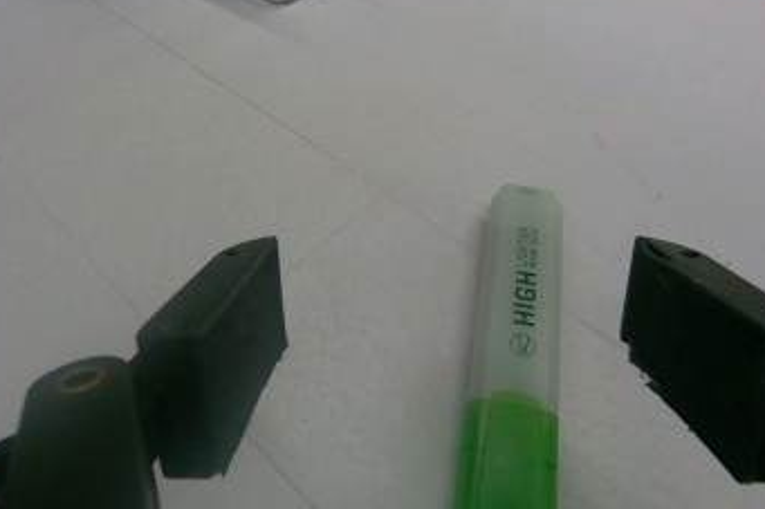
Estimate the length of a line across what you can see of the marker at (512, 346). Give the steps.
Real size ~ 2.5 cm
Opposite edges: (470, 346), (557, 347)
Apparent size = sqrt((557 - 470)**2 + (347 - 346)**2) = 87 px
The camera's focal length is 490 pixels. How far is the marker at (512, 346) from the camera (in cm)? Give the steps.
Depth = focal length * real size / apparent size = 490 * 2.5 / 87 = 14.1 cm
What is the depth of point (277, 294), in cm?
9.5
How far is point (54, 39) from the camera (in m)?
0.254
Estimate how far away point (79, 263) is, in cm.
16.9
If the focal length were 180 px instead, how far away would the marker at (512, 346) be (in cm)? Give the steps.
Depth = focal length * real size / apparent size = 180 * 2.5 / 87 = 5.2 cm
